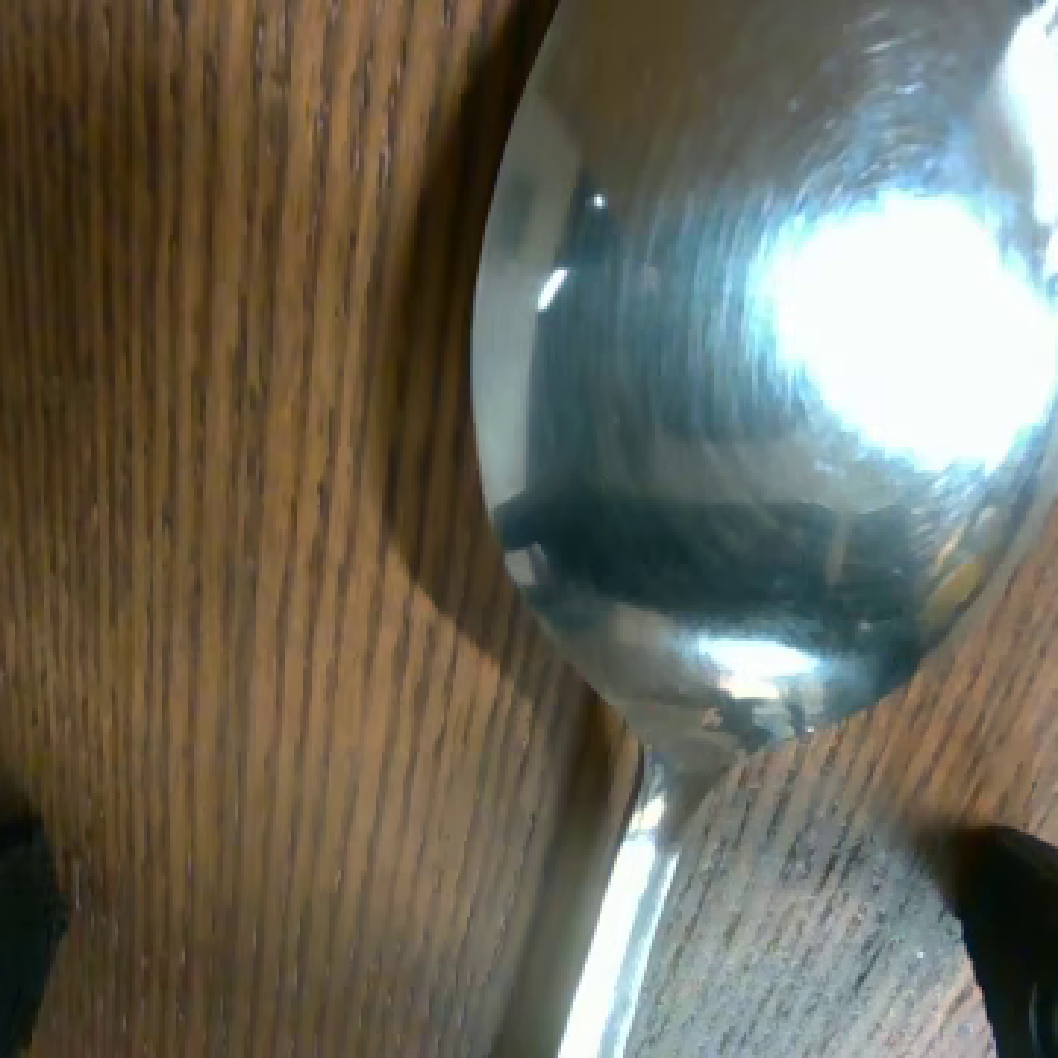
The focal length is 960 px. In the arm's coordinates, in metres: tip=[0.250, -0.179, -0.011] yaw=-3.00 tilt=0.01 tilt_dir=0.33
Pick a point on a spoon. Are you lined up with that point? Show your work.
Spoon: at (797, 283)
Going straight down, the gripper lands at: (503, 871)
Error right in the image ≈ 0.019 m
Error up in the image ≈ 0.060 m
Image right, in the arm's axes = (cos(yaw), sin(yaw)) = (cos(-3.00), sin(-3.00)) = (-0.990, -0.141)
Image up, in the arm's axes = (-sin(yaw), cos(yaw)) = (0.141, -0.990)
Move = error right * image right + error up * image up = 0.019 * (-0.990, -0.141) + 0.060 * (0.141, -0.990) = (-0.010, -0.062) m
Goal = tip + move = (0.250, -0.179) + (-0.010, -0.062) = (0.240, -0.241) m
Length of the move = sqrt((-0.010)^2 + (-0.062)^2) = 0.063 m
Lined up (within 0.02 m)? 0.063 >= 0.02, so no
